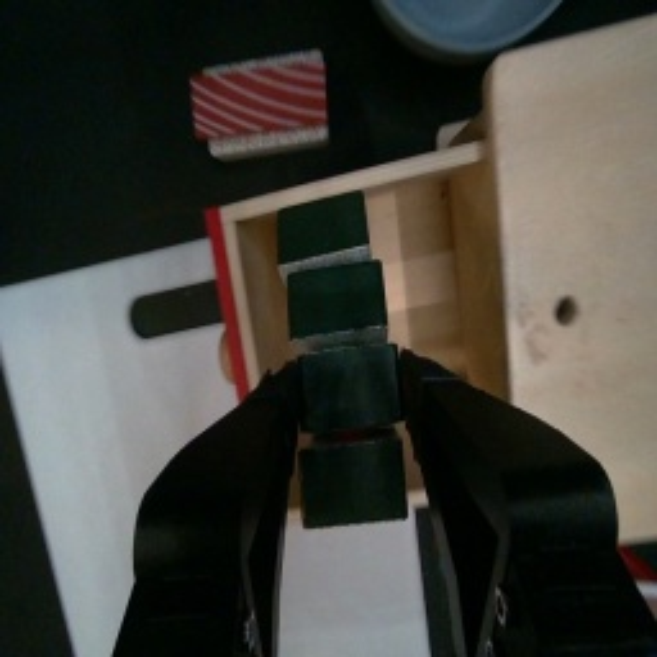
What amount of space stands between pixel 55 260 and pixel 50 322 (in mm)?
32

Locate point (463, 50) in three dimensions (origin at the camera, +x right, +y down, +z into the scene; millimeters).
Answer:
(64, -100, 193)

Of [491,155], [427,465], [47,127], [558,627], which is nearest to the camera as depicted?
[558,627]

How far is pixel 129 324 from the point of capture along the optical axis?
0.895 ft

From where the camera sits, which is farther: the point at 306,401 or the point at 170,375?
the point at 170,375

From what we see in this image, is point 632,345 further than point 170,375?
No

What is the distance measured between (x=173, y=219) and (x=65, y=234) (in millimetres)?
75

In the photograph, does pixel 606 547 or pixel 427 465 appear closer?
pixel 606 547

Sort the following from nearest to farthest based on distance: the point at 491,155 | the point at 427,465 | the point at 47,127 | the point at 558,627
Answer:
the point at 558,627 → the point at 427,465 → the point at 491,155 → the point at 47,127

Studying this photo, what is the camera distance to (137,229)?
0.873 feet

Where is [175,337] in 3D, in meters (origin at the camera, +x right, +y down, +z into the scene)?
(-0.105, 0.006, 0.272)

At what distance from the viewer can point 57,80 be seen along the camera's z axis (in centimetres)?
25.9

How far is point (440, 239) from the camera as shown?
0.252m

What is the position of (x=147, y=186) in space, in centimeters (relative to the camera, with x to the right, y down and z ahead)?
(-12.0, -6.9, 26.3)

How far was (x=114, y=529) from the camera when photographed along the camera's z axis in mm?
289

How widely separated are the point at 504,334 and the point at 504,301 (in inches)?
0.41

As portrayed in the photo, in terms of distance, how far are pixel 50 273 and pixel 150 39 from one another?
135 millimetres

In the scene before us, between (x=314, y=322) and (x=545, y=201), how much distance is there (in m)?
0.094

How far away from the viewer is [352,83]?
0.251 meters

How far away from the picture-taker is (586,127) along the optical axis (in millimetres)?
147

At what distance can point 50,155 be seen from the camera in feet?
0.865

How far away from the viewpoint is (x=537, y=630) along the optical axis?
0.210 feet

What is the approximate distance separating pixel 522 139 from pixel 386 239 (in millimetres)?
112
